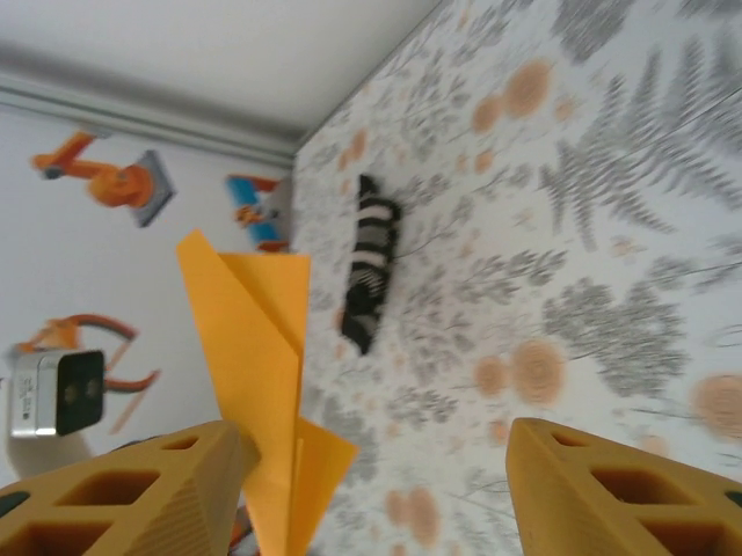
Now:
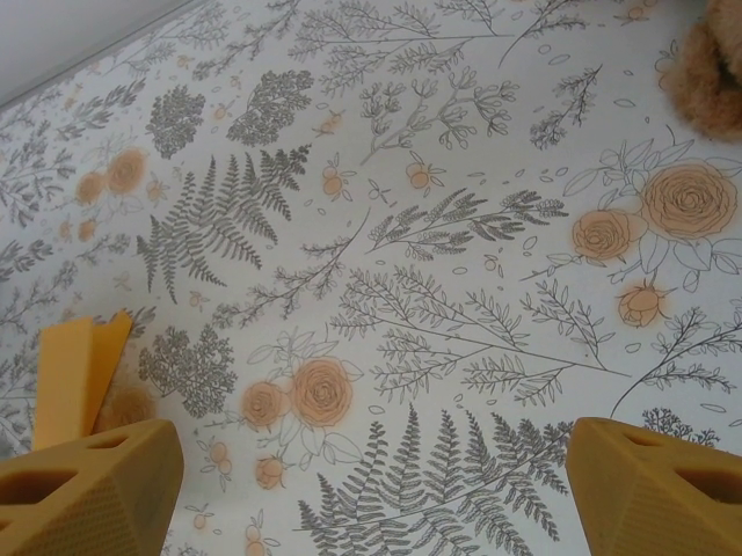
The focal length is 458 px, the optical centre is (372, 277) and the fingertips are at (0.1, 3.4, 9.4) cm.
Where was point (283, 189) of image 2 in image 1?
out of view
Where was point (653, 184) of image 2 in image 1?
out of view
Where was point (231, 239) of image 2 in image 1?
[680, 167]
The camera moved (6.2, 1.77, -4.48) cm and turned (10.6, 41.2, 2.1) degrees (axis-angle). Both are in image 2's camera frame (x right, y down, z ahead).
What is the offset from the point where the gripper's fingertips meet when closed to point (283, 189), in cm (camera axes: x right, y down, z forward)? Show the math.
Match in image 1: out of view, so can't triangulate
Estimated depth: about 30.9 cm
Right of the camera = (x - centre x) * depth / focal length = (283 - 372) * 30.9 / 458 = -6.0 cm
Down from the camera = (y - centre y) * depth / focal length = (189 - 277) * 30.9 / 458 = -5.9 cm
Offset = (right, down, depth) - fingertips = (-6.0, -5.9, 30.9) - (0.1, 3.4, 9.4) = (-6.1, -9.3, 21.5) cm
Between the fingers? no
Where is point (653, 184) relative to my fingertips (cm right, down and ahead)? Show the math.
Match in image 1: out of view, so can't triangulate
Estimated depth: about 22.6 cm
Right of the camera = (x - centre x) * depth / focal length = (653 - 372) * 22.6 / 458 = 13.9 cm
Down from the camera = (y - centre y) * depth / focal length = (184 - 277) * 22.6 / 458 = -4.6 cm
Offset = (right, down, depth) - fingertips = (13.9, -4.6, 22.6) - (0.1, 3.4, 9.4) = (13.8, -8.0, 13.2) cm
Between the fingers? no
